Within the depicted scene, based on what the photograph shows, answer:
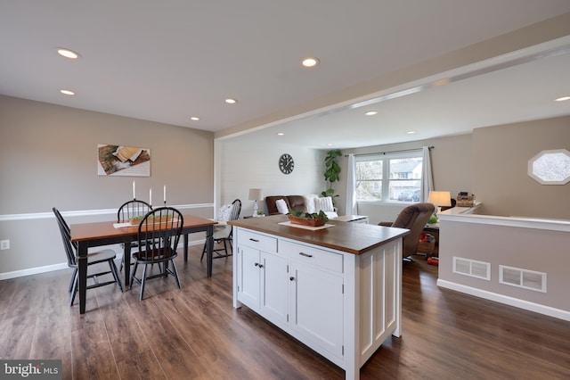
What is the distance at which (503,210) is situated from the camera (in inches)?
171

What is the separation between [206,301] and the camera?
2.65m

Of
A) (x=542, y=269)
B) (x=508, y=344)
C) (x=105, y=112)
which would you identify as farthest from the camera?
(x=105, y=112)

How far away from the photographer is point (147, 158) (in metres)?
4.32

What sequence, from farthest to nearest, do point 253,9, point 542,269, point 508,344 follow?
point 542,269 → point 508,344 → point 253,9

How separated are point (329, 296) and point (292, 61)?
204 cm

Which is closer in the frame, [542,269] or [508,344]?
[508,344]

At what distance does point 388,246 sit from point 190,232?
248 cm

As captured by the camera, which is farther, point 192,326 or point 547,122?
point 547,122

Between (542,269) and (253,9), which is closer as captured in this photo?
(253,9)

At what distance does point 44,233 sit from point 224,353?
11.6 feet

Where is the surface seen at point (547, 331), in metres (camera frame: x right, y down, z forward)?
(2.33, 1.25, 2.12)

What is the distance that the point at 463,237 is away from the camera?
116 inches

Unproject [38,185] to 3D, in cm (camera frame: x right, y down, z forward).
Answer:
(-354, -7, 343)

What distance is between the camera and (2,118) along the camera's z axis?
125 inches

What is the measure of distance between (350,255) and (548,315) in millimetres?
2502

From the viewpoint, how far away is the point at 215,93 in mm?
3031

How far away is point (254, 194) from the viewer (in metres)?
5.42

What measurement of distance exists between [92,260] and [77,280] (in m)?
0.24

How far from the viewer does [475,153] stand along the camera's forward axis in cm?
464

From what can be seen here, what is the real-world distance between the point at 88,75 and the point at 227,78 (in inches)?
57.6

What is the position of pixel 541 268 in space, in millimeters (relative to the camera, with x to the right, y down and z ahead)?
(2624, 805, 2441)

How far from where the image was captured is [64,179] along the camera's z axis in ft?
11.8
